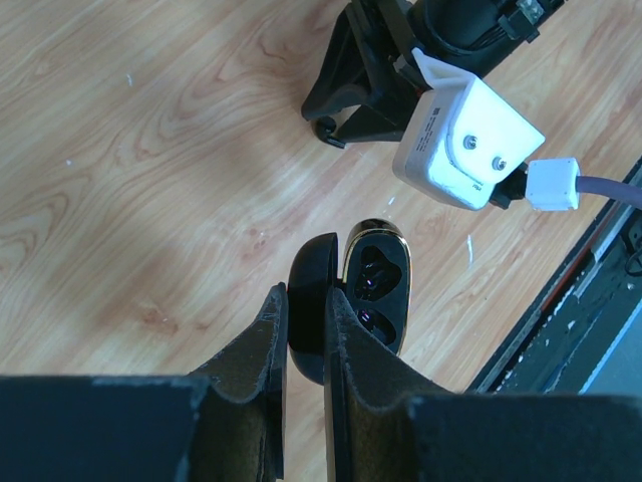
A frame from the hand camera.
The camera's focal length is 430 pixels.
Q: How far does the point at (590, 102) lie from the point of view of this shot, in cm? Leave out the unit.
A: 47.6
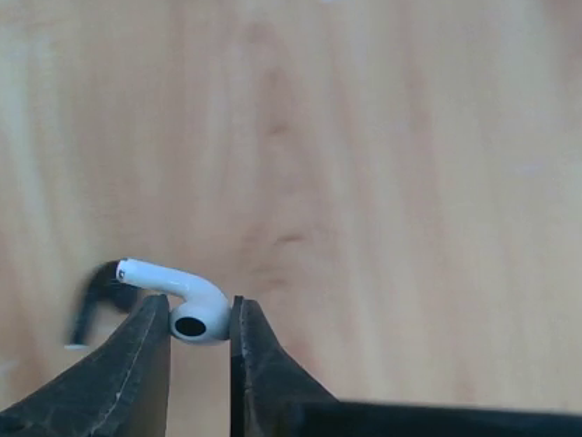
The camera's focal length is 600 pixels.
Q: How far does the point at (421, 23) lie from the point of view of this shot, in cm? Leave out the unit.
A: 26.1
